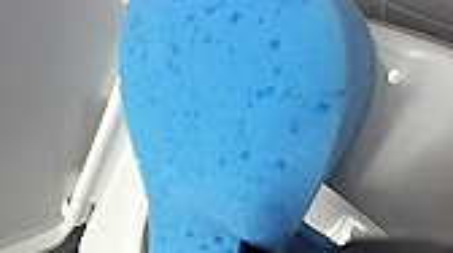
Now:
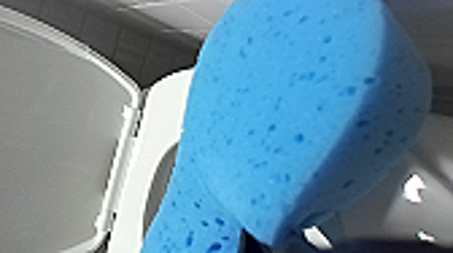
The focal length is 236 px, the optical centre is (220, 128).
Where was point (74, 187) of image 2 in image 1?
[24, 167]
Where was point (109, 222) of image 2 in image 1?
[84, 214]
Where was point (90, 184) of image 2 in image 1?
[53, 162]
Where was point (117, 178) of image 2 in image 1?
[101, 161]
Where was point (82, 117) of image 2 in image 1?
[35, 51]
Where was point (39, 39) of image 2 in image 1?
out of view
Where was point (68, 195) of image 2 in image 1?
[15, 178]
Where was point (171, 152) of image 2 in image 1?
hidden
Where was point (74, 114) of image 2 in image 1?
[16, 44]
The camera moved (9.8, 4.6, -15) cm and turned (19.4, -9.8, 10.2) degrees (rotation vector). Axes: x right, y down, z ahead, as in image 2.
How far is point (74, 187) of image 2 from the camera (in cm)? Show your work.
Match in image 1: (24, 167)
Lens distortion: small
With the camera's turn undone = (24, 167) rotated by (-19.4, 9.8, -10.2) degrees = (80, 280)
Parallax in y = 280 − 187 = 93 px
Pixels from centre = 280 − 128 = 152 px
Depth = (focal length × move down − pixels from centre × move ahead) / parallax = (236 × 4.6 − 152 × (-15)) / 93 = (1085.6 − (-2280)) / 93 = 3365.6 / 93 = 36.2 cm
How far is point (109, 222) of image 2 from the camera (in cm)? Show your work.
Match in image 1: (84, 214)
Lens distortion: small
With the camera's turn undone = (84, 214) rotated by (-19.4, 9.8, -10.2) degrees = (137, 333)
Parallax in y = 333 − 222 = 111 px
Pixels from centre = 333 − 128 = 205 px
Depth = (focal length × move down − pixels from centre × move ahead) / parallax = (236 × 4.6 − 205 × (-15)) / 111 = (1085.6 − (-3075)) / 111 = 4160.6 / 111 = 37.5 cm
